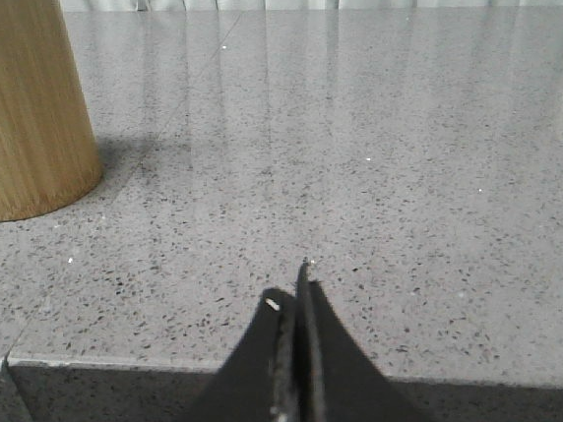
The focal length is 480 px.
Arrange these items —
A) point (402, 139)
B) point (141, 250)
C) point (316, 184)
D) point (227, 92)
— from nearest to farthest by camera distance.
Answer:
point (141, 250)
point (316, 184)
point (402, 139)
point (227, 92)

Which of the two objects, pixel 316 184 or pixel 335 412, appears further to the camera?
pixel 316 184

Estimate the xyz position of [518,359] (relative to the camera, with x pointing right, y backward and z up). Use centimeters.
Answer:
(8.6, -17.9, -5.4)

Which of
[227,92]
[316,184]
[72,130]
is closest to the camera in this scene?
[72,130]

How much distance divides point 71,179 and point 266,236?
11.6 centimetres

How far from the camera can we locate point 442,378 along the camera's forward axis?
17.4 cm

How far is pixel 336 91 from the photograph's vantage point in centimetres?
41.9

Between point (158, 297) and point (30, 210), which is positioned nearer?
point (158, 297)

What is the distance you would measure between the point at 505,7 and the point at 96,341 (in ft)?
2.33

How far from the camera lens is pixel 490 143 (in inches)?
12.84

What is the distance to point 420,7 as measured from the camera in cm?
69.4

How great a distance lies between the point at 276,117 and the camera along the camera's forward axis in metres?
0.38

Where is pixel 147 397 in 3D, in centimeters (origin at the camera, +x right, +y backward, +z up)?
(-5.1, -18.9, -7.1)

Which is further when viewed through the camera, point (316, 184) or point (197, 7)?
point (197, 7)

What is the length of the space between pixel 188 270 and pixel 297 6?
588mm

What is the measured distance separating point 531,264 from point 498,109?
0.629 ft

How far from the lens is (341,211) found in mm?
264

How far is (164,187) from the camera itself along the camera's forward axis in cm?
29.0

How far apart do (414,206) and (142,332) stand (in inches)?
6.08

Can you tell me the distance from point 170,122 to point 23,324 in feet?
0.68

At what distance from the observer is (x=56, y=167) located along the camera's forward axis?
261mm

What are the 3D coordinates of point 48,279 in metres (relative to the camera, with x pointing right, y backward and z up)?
(-0.106, -0.224, -0.031)

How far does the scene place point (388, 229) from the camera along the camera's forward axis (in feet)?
0.81
